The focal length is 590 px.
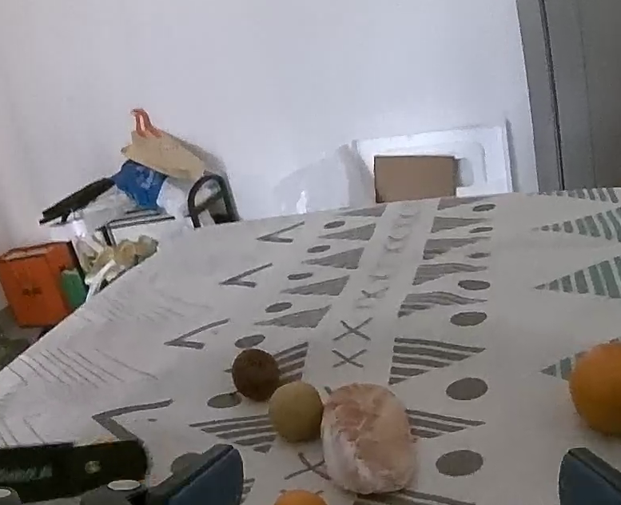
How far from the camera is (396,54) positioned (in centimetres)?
166.9

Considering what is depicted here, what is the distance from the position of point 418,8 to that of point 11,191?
1924 millimetres

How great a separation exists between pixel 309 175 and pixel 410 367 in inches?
57.82

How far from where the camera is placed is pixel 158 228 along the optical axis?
6.420ft

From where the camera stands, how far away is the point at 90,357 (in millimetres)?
404

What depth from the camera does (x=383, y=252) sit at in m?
0.439

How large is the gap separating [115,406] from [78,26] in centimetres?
206.9

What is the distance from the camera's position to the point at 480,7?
152.0cm

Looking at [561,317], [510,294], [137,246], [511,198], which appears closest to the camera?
[561,317]

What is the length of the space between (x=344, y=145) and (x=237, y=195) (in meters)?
0.456

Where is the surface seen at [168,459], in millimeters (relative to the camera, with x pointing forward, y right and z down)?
(278, -73, 100)

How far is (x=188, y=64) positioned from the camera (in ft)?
6.312

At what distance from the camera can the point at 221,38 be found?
184.2 centimetres

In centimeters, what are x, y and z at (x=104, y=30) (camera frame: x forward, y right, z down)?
(197.9, -76.5, -80.6)

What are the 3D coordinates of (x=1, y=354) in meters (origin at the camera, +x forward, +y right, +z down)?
(2.403, -1.402, 0.417)

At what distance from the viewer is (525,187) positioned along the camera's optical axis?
167.4cm

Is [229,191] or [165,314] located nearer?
[165,314]

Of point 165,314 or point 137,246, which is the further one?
point 137,246

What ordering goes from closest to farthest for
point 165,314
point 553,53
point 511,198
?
point 165,314, point 511,198, point 553,53

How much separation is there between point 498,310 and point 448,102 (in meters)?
1.459

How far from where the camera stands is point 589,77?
1.475m

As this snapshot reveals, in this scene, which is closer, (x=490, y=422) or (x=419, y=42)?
(x=490, y=422)

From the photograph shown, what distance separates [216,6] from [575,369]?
1837 millimetres
